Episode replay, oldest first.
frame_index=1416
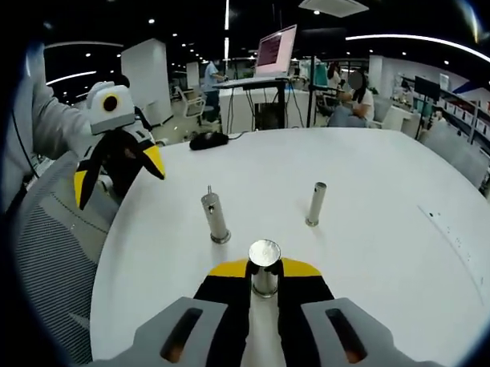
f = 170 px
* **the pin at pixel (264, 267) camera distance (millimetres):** 93
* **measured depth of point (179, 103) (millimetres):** 4578
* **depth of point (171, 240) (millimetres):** 205
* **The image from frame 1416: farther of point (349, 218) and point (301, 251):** point (349, 218)
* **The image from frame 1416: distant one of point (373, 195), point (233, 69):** point (233, 69)
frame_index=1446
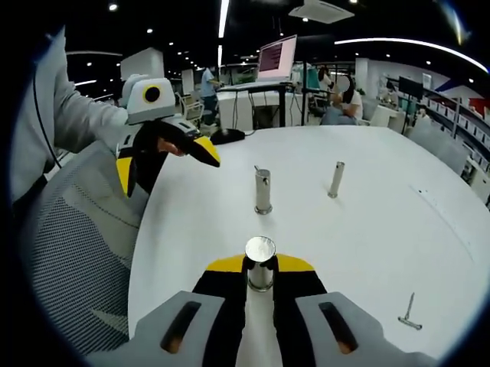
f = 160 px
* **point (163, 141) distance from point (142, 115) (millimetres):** 72
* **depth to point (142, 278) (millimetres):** 141
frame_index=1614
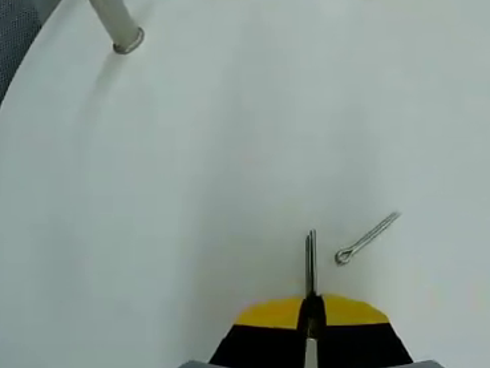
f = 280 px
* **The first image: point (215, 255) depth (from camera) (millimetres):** 186
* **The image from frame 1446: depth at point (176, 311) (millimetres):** 45
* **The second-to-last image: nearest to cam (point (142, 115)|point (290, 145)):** point (142, 115)
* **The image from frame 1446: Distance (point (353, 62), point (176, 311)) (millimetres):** 6816
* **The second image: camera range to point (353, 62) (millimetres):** 3738
